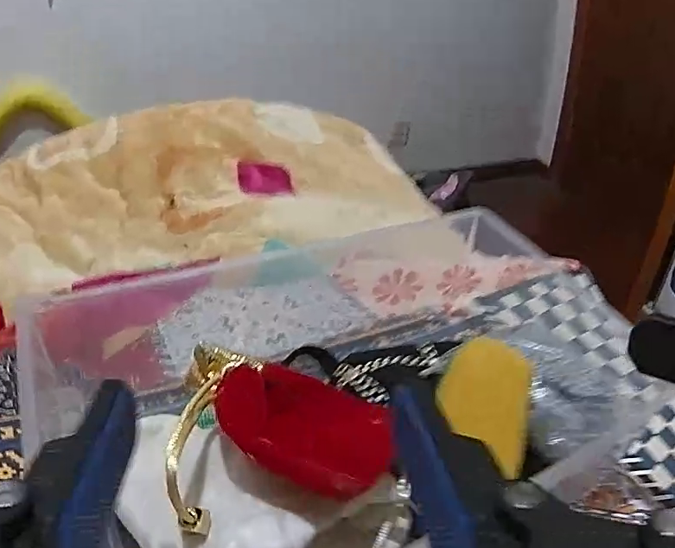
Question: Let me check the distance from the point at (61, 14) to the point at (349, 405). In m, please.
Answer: Somewhere around 1.426 metres.

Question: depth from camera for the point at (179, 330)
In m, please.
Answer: Close to 0.246 metres.

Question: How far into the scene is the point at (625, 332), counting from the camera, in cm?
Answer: 22.7 centimetres from the camera.

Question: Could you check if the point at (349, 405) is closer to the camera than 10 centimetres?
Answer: no

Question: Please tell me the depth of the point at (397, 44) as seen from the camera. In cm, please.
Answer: 173.9 centimetres, roughly.

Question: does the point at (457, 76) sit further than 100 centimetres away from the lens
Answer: yes

